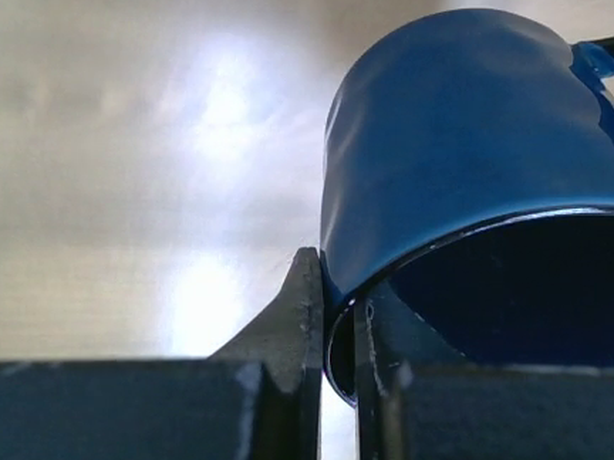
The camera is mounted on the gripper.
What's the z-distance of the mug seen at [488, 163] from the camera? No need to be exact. It's about 0.10 m away.
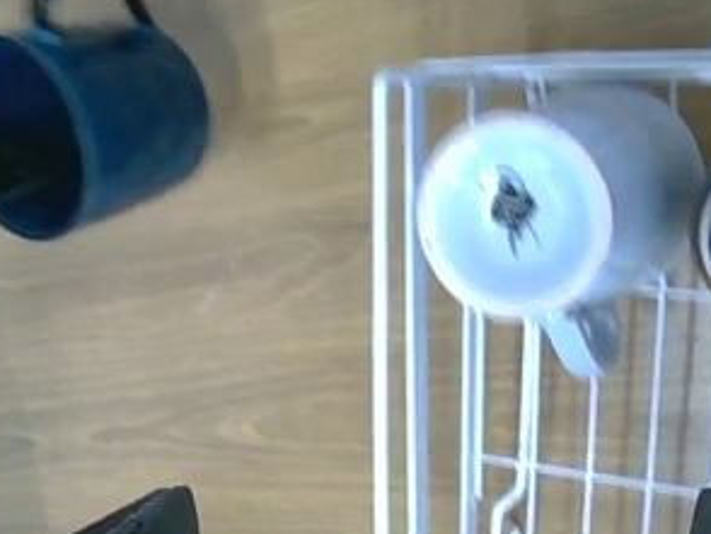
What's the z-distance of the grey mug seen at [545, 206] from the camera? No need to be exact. It's about 0.29 m away.
